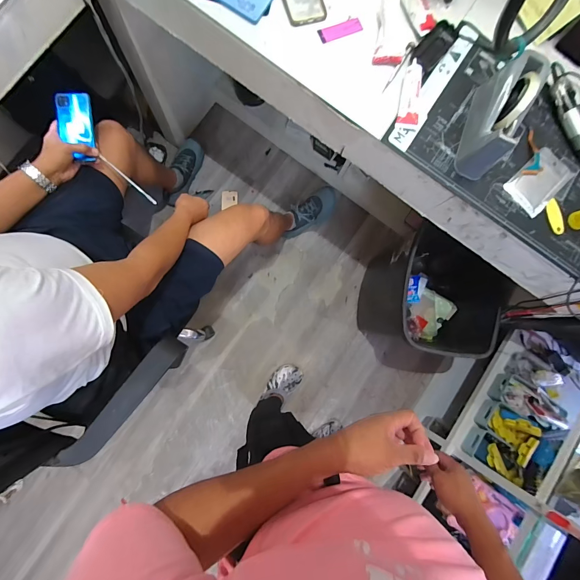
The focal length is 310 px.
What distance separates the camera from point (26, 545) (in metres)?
1.093

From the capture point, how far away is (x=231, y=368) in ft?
4.179

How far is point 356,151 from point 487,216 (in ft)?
0.970

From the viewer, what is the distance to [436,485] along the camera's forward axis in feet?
1.778

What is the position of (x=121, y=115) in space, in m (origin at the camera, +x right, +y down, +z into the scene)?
(-0.617, -0.635, 1.131)

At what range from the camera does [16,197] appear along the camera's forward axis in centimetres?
63.6

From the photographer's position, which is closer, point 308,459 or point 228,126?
point 308,459

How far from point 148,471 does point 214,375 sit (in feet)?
1.440

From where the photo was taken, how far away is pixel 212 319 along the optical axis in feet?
4.214

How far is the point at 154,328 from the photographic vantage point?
0.674 meters

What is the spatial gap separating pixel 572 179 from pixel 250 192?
1041 mm

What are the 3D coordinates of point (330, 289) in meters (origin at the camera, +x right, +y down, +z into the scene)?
(0.177, 0.000, 1.362)

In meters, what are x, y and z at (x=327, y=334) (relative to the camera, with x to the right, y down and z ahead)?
(0.162, 0.198, 1.351)

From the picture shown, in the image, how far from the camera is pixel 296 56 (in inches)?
23.83

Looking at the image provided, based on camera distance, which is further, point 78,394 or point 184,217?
point 184,217

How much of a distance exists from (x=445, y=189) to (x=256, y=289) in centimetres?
86.4

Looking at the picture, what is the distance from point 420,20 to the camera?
608mm

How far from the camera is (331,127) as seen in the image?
647 millimetres

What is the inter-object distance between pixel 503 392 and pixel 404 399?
0.399 metres

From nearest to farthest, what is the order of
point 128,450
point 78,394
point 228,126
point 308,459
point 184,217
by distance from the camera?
point 308,459
point 78,394
point 184,217
point 128,450
point 228,126

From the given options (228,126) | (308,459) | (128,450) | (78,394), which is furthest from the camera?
(228,126)

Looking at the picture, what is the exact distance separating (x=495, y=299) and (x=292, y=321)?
2.418 feet
